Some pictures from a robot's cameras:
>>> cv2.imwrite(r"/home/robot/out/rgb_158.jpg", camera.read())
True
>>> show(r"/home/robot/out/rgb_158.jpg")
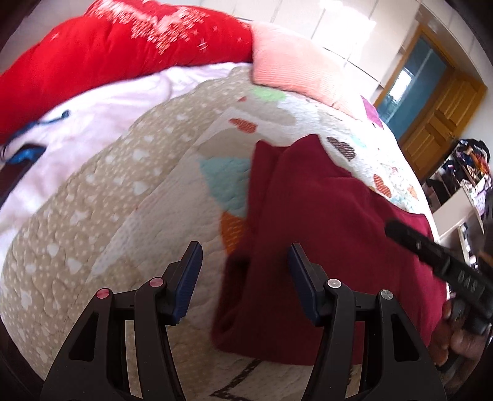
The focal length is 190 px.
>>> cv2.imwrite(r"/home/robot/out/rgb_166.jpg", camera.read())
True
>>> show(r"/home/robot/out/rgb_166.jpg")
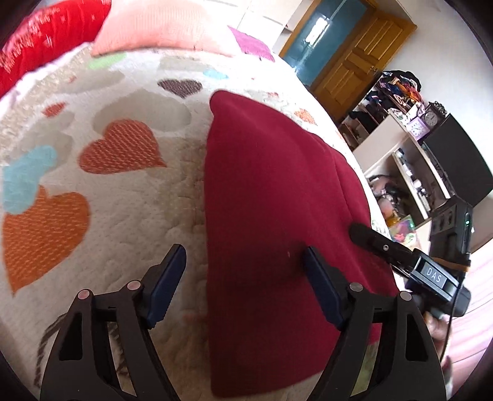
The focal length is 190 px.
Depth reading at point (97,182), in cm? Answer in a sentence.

Its depth is about 13.1 centimeters.

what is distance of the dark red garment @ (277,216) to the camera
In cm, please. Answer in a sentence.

That's 12.6 centimeters.

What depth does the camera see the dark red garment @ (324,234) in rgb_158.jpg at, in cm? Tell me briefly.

14.6 centimeters, roughly.

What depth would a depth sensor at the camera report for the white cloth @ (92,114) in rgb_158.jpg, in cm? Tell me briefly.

Roughly 20.8 centimeters from the viewpoint.

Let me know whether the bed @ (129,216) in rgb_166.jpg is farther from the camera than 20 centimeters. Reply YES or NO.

NO.

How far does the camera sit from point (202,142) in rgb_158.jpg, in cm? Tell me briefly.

22.4 centimeters.

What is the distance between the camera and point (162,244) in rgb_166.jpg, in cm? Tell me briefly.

Looks like 13.2 centimeters.

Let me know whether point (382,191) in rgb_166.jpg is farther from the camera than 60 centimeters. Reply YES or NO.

YES.

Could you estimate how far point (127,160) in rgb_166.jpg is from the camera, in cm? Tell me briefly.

Roughly 15.6 centimeters from the viewpoint.

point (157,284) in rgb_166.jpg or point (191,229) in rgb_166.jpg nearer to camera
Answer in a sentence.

The closer one is point (157,284) in rgb_166.jpg.

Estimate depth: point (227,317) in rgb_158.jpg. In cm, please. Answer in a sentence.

I'd estimate 11.3 centimeters.

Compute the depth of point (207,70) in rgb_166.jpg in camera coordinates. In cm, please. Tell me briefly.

Looks like 32.3 centimeters.

